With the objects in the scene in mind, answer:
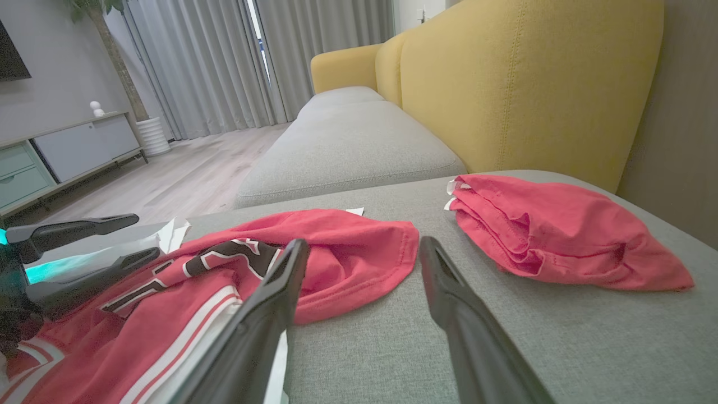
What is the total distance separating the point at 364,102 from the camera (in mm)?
1402

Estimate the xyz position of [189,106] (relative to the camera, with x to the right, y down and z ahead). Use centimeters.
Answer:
(-211.6, -147.1, 339.4)

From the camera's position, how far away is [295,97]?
3.415 meters

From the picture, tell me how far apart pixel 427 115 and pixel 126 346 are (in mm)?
997

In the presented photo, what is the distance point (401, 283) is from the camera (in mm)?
241

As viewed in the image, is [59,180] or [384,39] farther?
[384,39]

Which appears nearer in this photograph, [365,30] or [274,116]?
[365,30]

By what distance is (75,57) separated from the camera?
231.8 cm

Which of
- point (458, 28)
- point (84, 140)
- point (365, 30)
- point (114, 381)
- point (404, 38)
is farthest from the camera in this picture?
point (365, 30)

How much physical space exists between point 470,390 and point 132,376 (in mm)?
220

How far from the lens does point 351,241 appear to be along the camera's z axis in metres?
0.252

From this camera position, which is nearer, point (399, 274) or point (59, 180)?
point (399, 274)

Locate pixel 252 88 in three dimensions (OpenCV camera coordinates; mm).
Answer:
(-1296, -1656, 3337)

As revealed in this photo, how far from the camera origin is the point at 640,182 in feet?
1.826

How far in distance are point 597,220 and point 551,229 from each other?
0.136ft

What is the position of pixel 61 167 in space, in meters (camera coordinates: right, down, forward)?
(-2.051, -0.392, 1.811)

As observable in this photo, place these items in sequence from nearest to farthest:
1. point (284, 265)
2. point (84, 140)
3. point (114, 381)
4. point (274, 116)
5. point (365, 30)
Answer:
point (284, 265)
point (114, 381)
point (84, 140)
point (365, 30)
point (274, 116)

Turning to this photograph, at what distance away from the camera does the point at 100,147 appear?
2.146 m

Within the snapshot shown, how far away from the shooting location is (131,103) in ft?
8.961

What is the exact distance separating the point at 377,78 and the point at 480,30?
201.8cm

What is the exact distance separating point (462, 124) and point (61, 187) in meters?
2.564

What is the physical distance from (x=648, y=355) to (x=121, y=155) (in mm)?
3213

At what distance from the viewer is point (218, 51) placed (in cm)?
314.9
